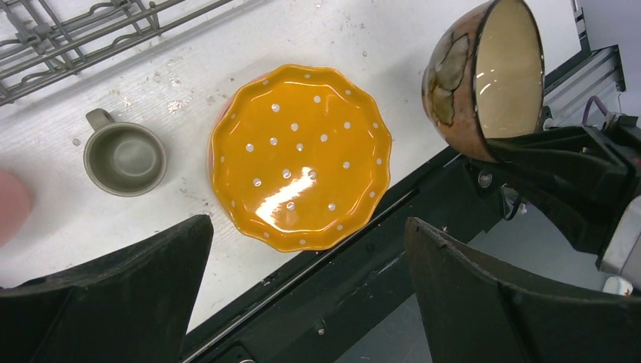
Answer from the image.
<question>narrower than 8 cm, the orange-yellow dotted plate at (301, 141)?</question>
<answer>no</answer>
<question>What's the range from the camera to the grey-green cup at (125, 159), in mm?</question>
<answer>approximately 327 mm</answer>
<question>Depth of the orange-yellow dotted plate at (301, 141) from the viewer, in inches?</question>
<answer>approximately 13.8 in</answer>
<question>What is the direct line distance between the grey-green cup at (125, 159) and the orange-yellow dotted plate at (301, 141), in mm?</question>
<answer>approximately 178 mm</answer>
